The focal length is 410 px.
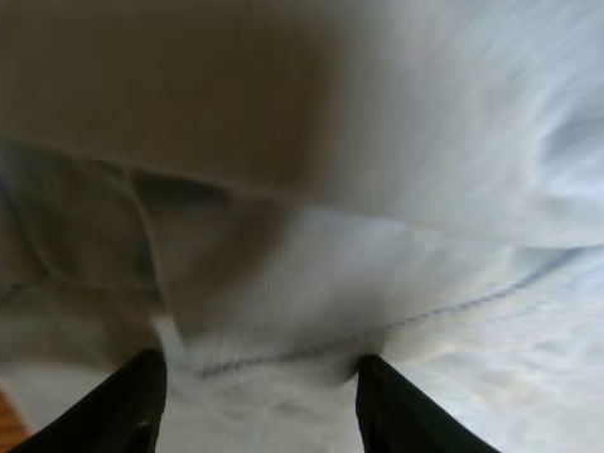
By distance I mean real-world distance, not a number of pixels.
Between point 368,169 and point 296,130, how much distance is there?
0.048 feet

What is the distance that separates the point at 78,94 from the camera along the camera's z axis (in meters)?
0.065

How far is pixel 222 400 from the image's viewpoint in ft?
0.329

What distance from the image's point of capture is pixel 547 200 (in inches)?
3.13

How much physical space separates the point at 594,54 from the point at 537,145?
0.054ft

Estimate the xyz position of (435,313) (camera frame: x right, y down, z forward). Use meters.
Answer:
(0.029, 0.019, 0.093)

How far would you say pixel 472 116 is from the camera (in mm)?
72

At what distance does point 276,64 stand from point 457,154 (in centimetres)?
3.5

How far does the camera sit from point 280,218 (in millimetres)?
77

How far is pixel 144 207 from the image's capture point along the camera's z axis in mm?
76

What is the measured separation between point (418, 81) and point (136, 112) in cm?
4.7

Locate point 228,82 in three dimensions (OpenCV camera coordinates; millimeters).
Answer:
(-12, -24, 67)

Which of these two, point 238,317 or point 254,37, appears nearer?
point 254,37

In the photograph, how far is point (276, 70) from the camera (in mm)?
66

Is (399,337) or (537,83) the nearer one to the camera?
(537,83)

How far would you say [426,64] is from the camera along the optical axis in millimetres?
68

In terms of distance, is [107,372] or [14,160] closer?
[14,160]

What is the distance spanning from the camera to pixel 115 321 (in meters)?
0.085

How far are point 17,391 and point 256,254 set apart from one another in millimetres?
71

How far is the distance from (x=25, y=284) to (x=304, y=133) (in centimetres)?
6.4

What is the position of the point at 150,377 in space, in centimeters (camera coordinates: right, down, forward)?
(-3.1, 3.1, 8.2)
